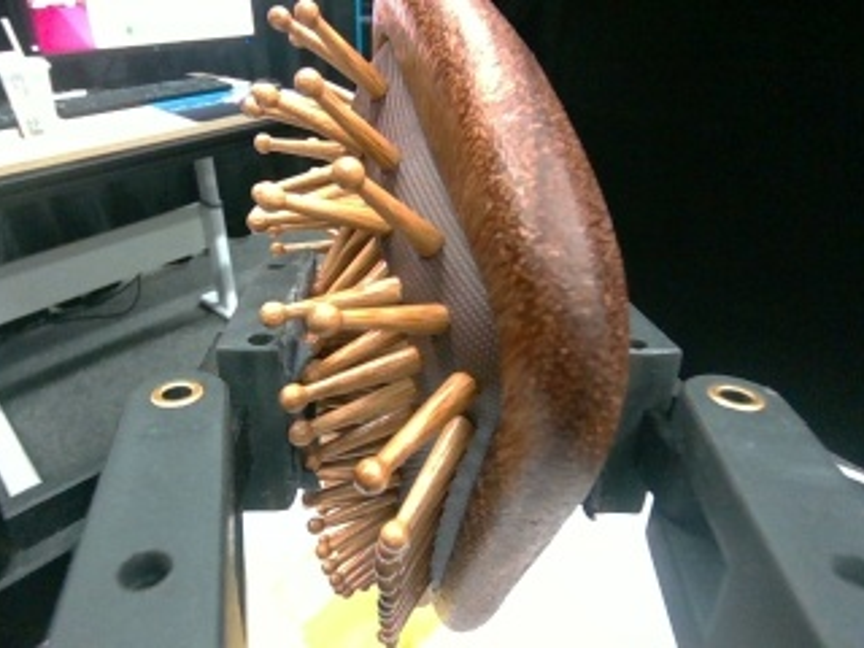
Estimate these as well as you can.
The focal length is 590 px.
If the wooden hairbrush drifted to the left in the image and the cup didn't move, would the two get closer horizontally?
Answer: yes
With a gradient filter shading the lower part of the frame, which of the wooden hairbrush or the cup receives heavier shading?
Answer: the wooden hairbrush
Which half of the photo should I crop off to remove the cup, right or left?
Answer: left
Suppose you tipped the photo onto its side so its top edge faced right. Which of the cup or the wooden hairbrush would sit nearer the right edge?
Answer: the cup
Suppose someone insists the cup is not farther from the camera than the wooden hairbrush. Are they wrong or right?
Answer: wrong
